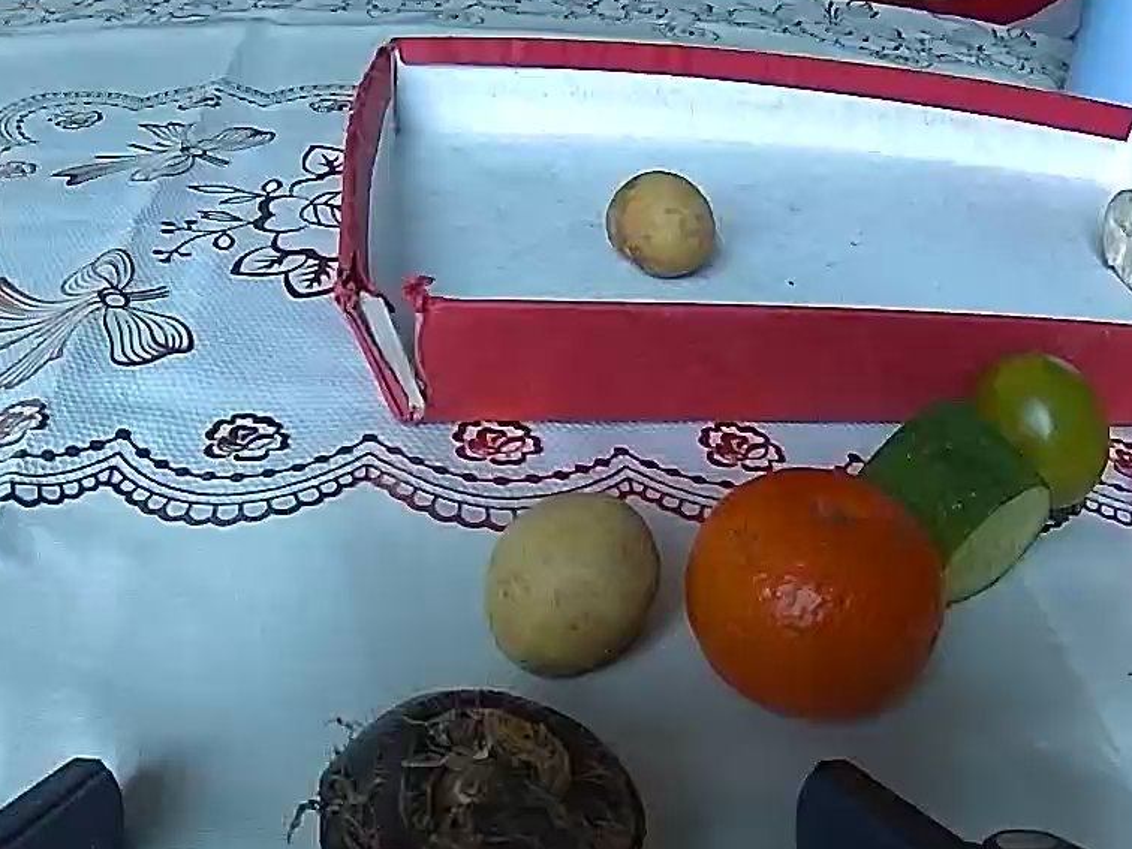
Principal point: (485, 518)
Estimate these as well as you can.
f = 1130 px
Question: Determine the 3D coordinates of the potato in the camera frame, defined as x right, y up, z backward, and express them in cm.
Answer: (1.8, -1.2, -17.5)

